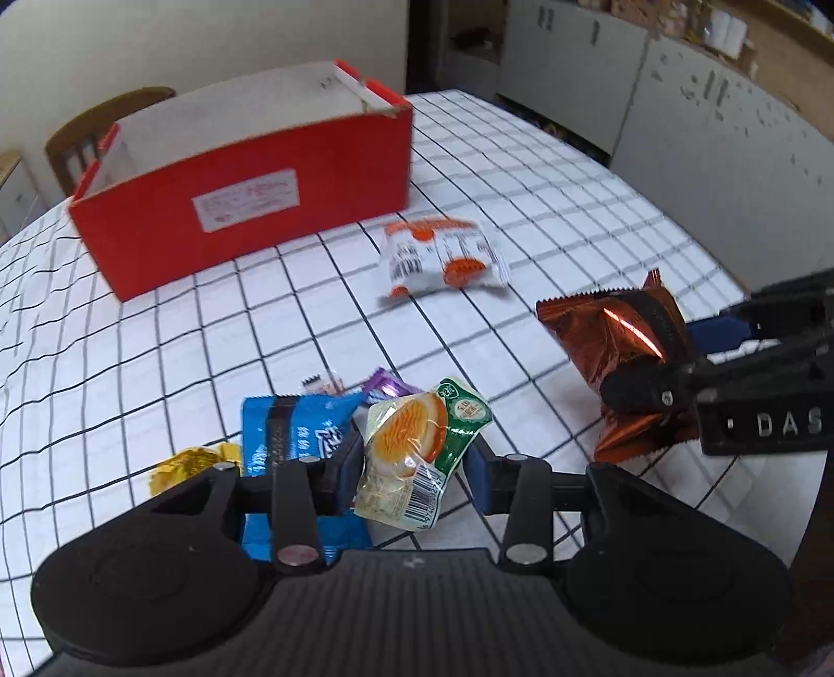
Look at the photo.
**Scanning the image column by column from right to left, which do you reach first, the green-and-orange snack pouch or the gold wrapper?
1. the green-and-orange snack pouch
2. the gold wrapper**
1

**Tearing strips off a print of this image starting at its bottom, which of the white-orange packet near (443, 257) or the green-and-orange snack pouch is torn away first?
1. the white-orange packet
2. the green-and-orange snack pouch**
2

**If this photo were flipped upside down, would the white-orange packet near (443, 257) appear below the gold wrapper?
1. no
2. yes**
2

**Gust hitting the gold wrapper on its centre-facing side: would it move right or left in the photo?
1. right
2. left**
2

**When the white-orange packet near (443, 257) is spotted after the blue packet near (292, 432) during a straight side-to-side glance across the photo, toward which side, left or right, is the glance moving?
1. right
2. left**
1

